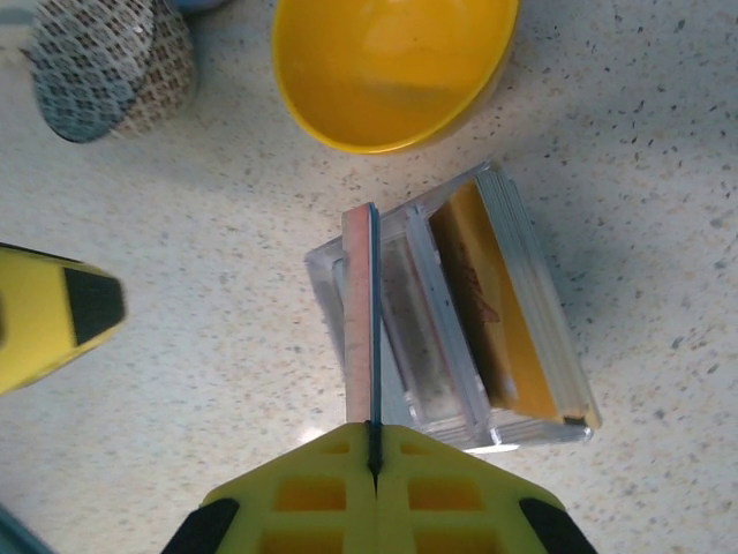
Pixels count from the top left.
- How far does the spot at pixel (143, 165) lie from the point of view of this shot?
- Around 0.333 m.
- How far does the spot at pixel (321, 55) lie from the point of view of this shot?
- Around 0.217 m.
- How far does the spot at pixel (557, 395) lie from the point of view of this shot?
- Around 0.144 m.
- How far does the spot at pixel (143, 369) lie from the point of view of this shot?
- Around 0.336 m.
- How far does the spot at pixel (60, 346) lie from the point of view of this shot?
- Around 0.158 m.
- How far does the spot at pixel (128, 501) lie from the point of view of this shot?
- Around 0.346 m.
